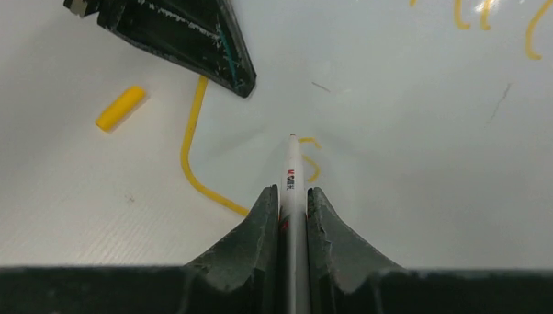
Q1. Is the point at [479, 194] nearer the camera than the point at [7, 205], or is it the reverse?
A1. the point at [479, 194]

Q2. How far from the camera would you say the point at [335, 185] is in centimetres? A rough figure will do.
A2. ~24 cm

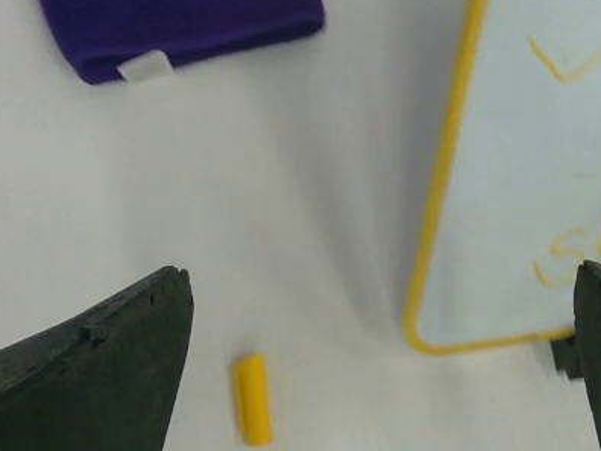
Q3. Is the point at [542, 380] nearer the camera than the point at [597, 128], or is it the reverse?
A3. the point at [597, 128]

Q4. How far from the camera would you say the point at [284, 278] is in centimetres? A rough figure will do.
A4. ~34 cm

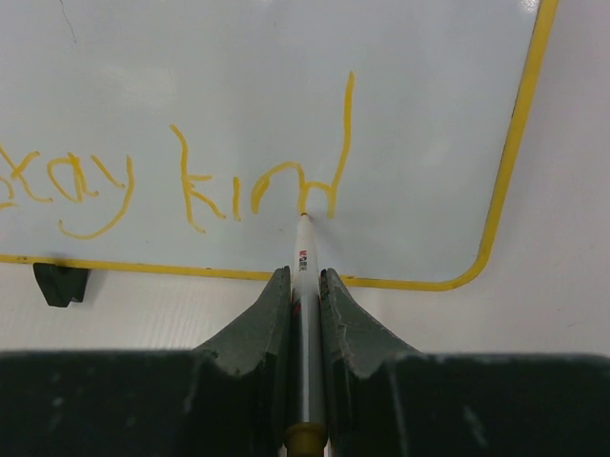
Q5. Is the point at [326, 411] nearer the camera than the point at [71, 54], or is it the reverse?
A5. the point at [326, 411]

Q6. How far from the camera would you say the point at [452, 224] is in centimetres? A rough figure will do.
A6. ~21 cm

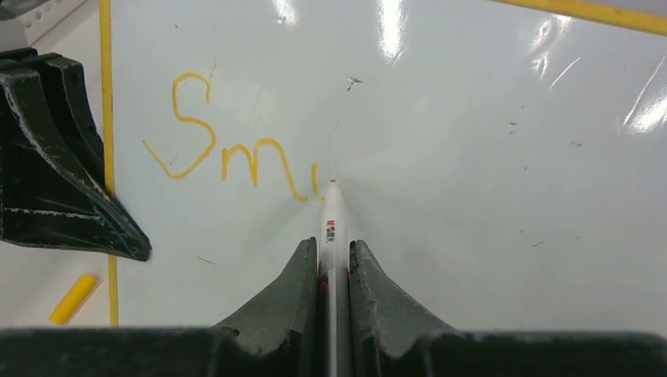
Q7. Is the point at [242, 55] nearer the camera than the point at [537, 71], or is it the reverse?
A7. the point at [537, 71]

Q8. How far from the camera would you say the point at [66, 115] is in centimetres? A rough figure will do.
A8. ~26 cm

